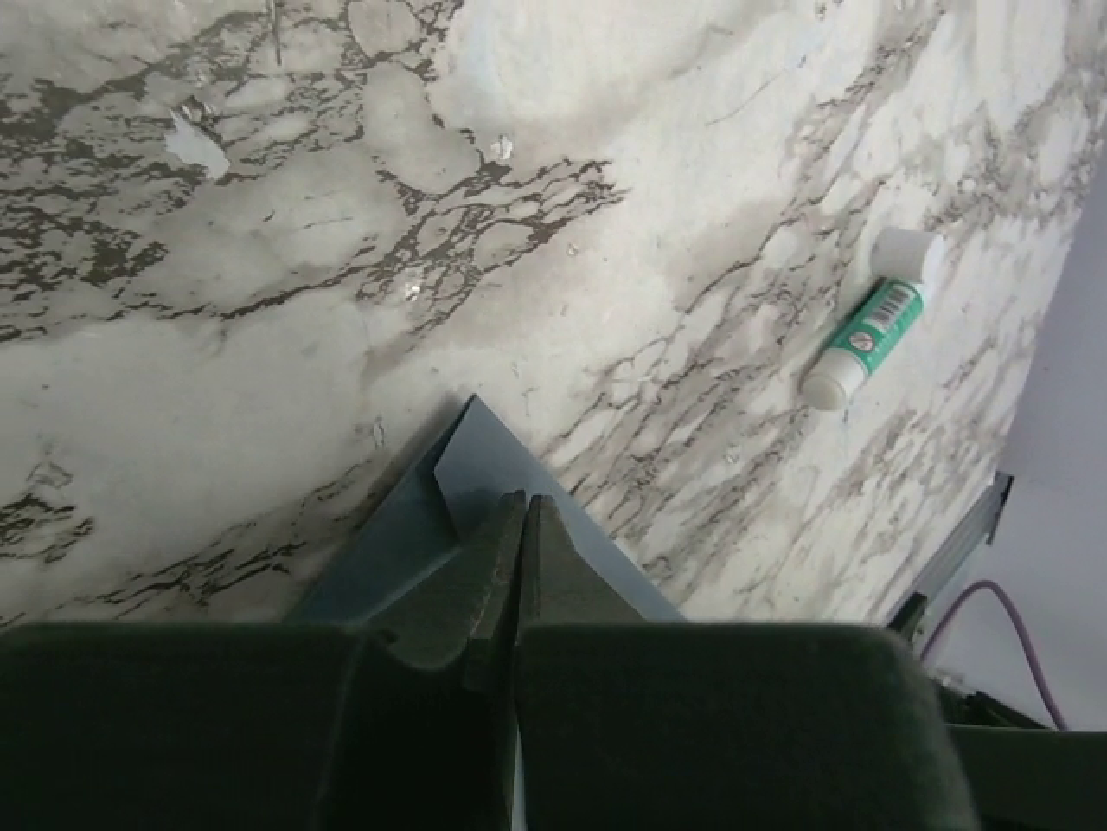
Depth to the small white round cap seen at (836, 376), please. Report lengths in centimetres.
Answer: 25.2 centimetres.
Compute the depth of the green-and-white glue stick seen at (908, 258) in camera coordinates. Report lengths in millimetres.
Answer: About 264 millimetres.
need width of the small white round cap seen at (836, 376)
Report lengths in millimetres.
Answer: Looks like 17 millimetres.
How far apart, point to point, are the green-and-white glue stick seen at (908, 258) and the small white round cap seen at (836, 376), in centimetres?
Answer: Around 5.9 centimetres, point to point.
